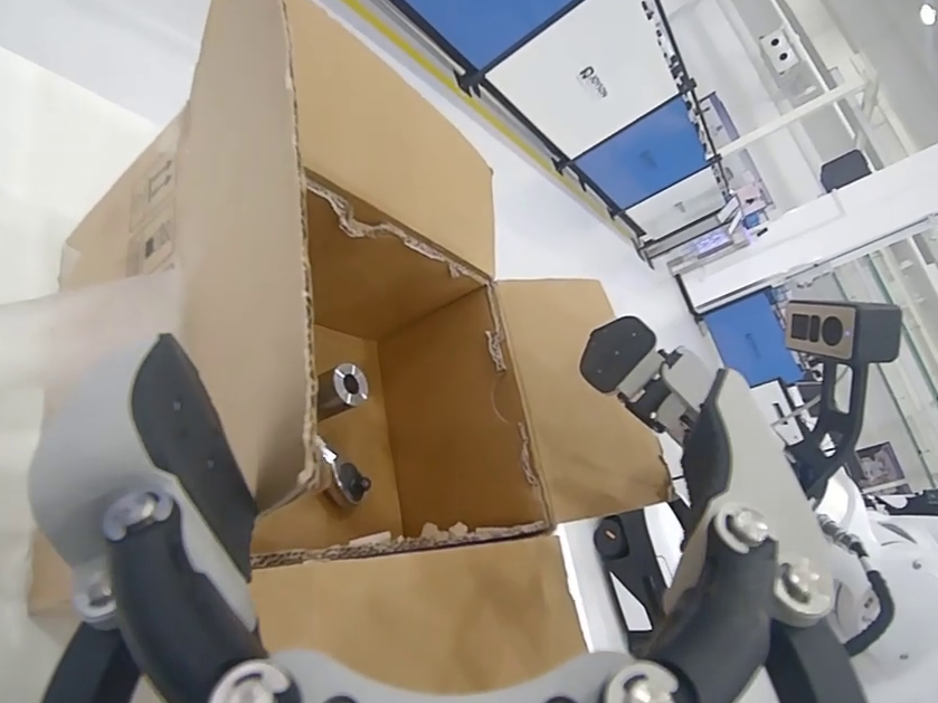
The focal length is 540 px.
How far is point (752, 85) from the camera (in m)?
6.96
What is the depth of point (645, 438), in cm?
50.3
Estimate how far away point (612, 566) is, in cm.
208.6
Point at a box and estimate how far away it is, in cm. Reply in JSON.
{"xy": [322, 214], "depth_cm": 37.3}
